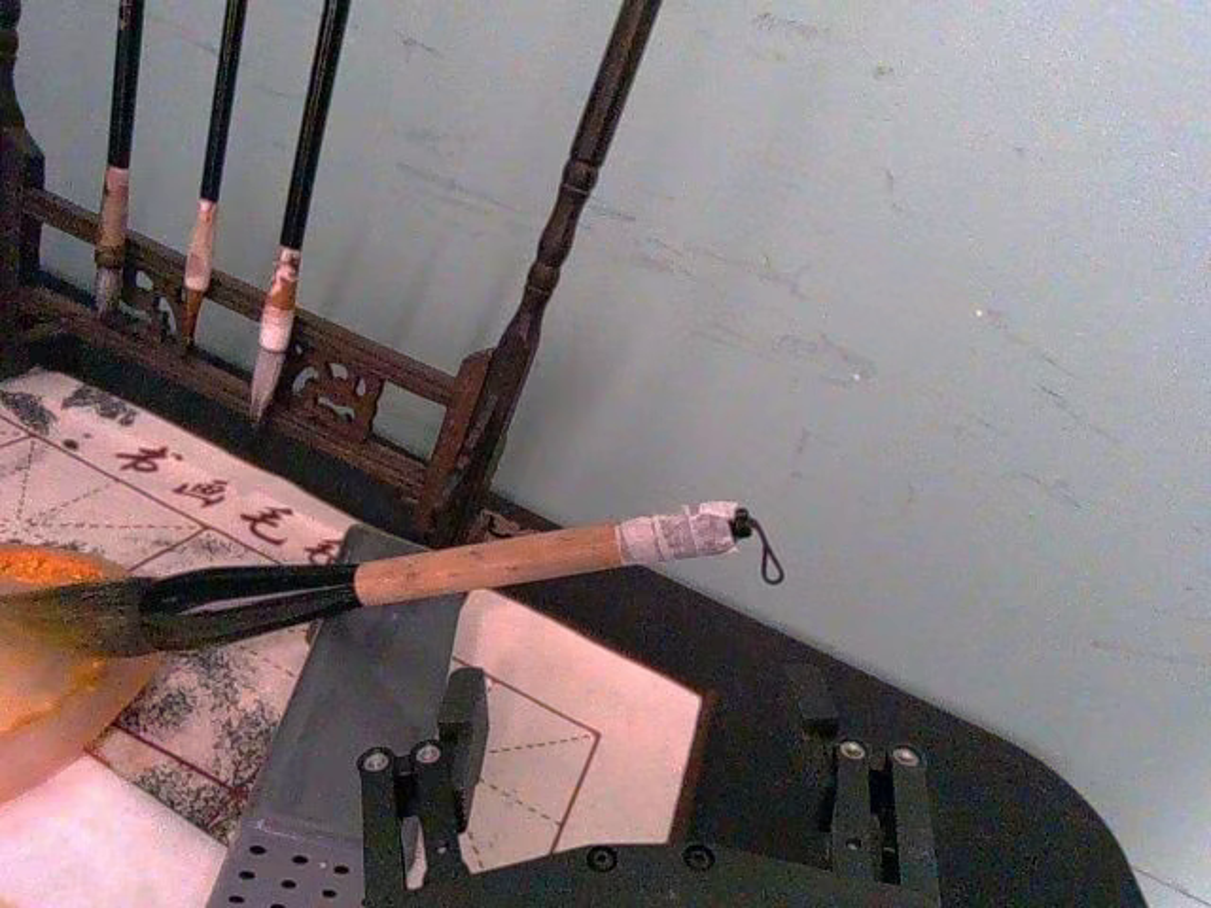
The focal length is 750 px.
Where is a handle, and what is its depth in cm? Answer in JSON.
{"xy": [701, 530], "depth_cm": 20.0}
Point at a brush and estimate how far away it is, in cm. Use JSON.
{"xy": [279, 301], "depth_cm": 30.4}
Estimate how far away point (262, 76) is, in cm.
41.4
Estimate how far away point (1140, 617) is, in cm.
38.9
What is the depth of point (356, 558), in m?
0.262
